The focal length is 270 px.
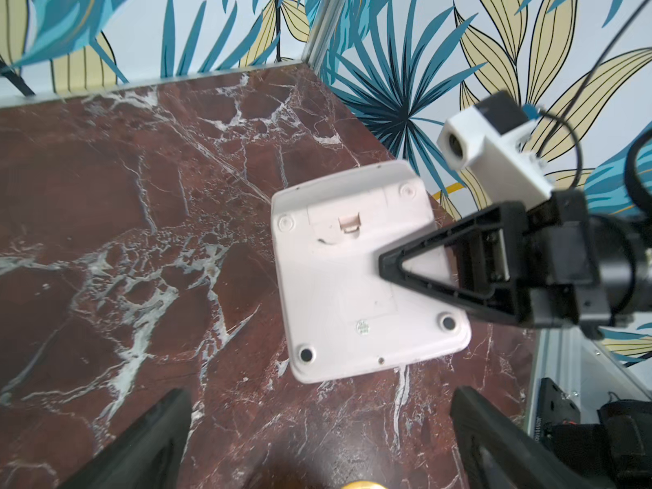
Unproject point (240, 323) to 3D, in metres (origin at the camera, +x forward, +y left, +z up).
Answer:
(0.294, 0.093, -0.080)

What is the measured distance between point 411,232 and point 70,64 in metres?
0.460

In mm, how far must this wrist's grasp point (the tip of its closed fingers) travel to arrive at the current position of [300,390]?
215

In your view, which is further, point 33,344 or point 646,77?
point 646,77

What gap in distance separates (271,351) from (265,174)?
0.239 m

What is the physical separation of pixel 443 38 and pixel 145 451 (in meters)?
0.653

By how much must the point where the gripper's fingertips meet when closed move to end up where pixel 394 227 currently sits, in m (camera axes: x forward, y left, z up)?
(0.090, -0.048, 0.061)

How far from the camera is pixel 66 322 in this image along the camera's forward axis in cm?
23.1

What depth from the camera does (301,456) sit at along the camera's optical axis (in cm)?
26.0

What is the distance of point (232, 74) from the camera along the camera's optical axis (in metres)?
0.491

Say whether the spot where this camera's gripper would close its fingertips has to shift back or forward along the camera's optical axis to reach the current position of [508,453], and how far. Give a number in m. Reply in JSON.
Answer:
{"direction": "back", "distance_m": 0.027}

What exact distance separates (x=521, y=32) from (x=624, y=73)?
0.494ft

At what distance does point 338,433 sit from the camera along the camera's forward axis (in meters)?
0.284

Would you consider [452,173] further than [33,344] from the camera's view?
Yes

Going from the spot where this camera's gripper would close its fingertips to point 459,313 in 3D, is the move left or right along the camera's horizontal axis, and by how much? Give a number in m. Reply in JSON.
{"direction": "right", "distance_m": 0.086}

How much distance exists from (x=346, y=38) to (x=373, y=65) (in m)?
0.087

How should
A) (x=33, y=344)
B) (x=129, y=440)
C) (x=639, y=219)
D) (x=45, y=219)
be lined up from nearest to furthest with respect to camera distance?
(x=129, y=440) < (x=639, y=219) < (x=33, y=344) < (x=45, y=219)

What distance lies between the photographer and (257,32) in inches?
20.39

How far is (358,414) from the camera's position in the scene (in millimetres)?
302

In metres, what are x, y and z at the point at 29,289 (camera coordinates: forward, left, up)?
(0.230, 0.256, -0.036)

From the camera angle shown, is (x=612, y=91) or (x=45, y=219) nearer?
(x=45, y=219)

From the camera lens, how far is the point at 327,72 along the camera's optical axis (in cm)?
67.6

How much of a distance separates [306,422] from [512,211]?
25.3cm

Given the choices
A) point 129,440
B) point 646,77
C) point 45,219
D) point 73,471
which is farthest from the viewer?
point 646,77

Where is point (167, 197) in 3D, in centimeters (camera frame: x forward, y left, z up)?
(32.5, 19.0, 5.3)

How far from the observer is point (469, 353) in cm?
42.2

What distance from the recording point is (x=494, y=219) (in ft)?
0.544
